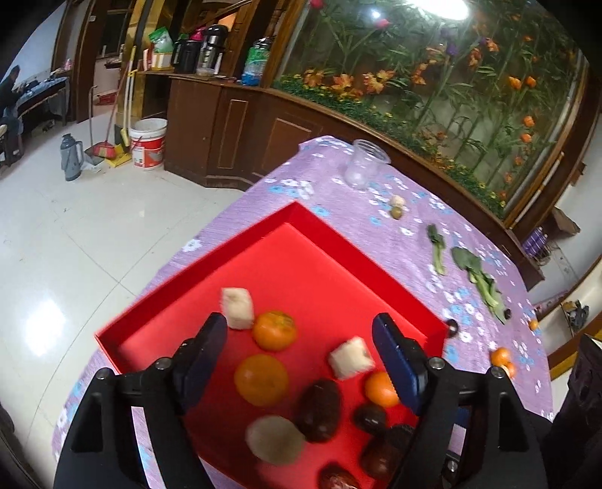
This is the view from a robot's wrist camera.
What's the depth to the orange at pixel (274, 330)?
Answer: 158 mm
What depth would a depth sensor at the camera report for the pale chunk at pixel (237, 303)?
Answer: 158 mm
Check whether the red tray at pixel (309, 218) lies at a greater depth than pixel (426, 270).
Answer: nope
How far is pixel (228, 62) from me, looking through this camera?
Answer: 1023 mm
